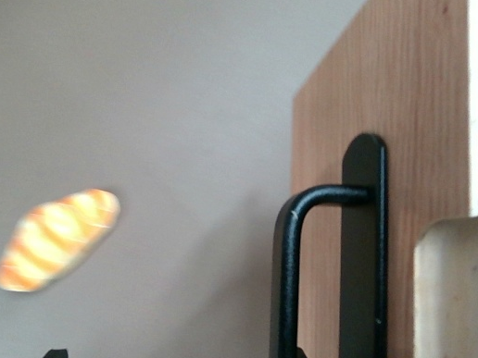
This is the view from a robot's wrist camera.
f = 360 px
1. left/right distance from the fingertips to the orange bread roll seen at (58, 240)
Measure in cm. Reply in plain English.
In the left-right direction, the orange bread roll seen at (58, 240) is displaced from the claw by 12.0 cm left.
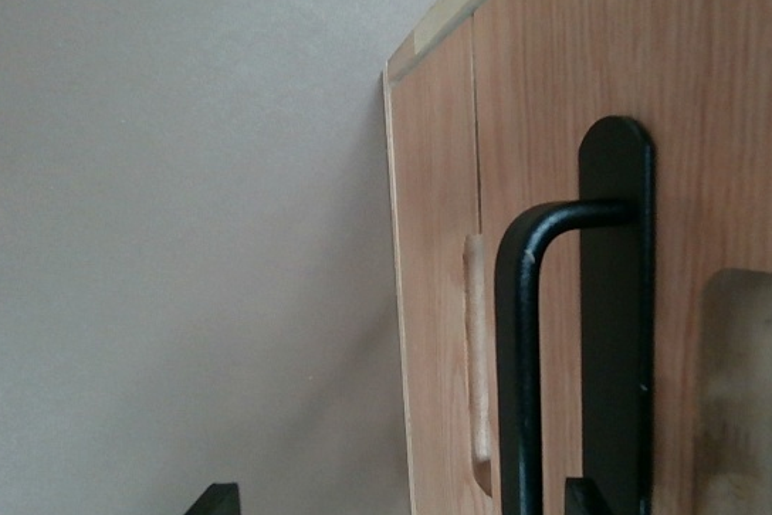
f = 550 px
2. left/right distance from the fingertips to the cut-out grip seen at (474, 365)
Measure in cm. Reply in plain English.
In the left-right direction, the cut-out grip seen at (474, 365) is displaced from the claw by 2.8 cm right.
